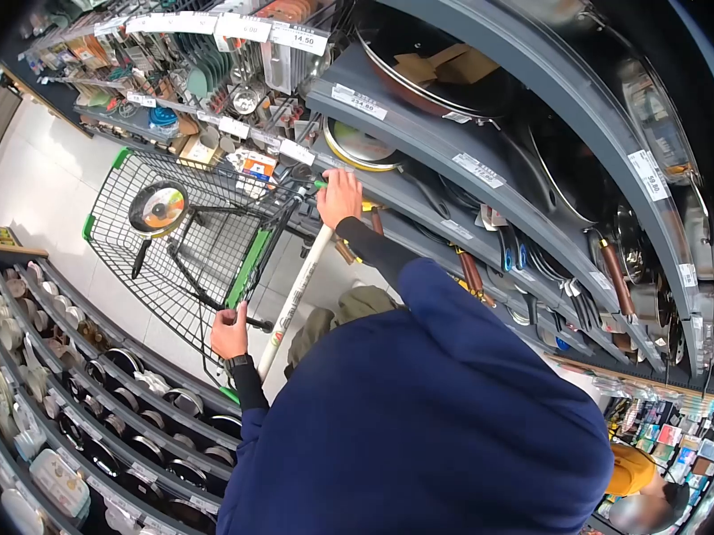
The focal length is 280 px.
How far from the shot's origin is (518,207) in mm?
475

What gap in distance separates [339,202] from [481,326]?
1.219 ft

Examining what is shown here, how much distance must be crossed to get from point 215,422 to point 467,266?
1.477 metres

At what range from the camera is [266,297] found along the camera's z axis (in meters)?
1.499

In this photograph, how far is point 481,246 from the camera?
2.510 ft

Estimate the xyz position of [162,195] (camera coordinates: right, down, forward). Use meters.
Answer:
(-0.834, -0.318, 0.940)

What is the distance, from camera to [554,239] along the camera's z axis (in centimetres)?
49.0

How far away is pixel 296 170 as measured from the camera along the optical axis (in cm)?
117.2

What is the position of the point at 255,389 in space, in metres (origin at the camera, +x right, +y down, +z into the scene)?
(-0.210, 0.250, 0.500)

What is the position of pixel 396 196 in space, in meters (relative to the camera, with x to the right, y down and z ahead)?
(0.103, -0.190, 0.714)

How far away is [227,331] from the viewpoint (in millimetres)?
528

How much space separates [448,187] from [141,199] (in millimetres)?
1226

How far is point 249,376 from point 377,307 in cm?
35.1

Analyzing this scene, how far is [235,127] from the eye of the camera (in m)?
0.654

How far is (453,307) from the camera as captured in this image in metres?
0.300

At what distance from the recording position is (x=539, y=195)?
0.374 metres

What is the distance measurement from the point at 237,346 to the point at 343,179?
0.417 meters
